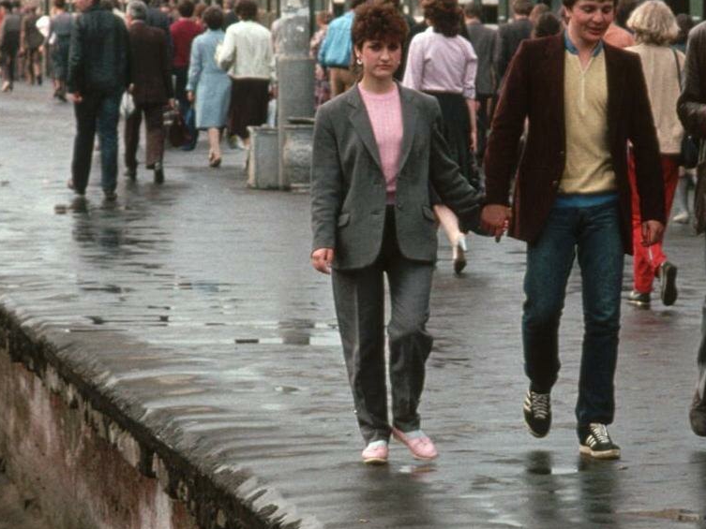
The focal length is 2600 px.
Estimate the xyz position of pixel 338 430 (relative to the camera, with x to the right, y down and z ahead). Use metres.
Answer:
(-0.05, 0.63, 9.90)

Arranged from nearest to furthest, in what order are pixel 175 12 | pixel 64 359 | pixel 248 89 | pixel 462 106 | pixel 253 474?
1. pixel 253 474
2. pixel 64 359
3. pixel 462 106
4. pixel 248 89
5. pixel 175 12

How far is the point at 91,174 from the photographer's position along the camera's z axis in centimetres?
2446

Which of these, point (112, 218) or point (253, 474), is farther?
point (112, 218)

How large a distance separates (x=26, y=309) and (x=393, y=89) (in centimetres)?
527

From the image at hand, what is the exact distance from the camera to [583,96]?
348 inches

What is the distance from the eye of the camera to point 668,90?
14191mm

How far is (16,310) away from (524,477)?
5519 millimetres

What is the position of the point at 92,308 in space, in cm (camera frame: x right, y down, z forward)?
(-139, 23, 1383)

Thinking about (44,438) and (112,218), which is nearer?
(44,438)

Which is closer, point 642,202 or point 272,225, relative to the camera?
point 642,202

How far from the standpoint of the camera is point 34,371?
13.1 meters

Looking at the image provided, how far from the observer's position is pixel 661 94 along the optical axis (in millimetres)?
14214

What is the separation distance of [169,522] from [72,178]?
464 inches

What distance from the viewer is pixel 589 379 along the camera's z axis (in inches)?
355

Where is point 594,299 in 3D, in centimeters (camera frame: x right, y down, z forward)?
(83, 12, 894)

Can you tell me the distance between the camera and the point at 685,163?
10448mm

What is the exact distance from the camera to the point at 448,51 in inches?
694

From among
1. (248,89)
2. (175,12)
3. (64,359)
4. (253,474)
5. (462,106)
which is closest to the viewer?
(253,474)

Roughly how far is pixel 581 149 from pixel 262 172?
13674mm

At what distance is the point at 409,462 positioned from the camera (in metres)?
9.16

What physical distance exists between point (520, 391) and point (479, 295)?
12.4 ft

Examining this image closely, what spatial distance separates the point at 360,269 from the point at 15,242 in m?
9.06
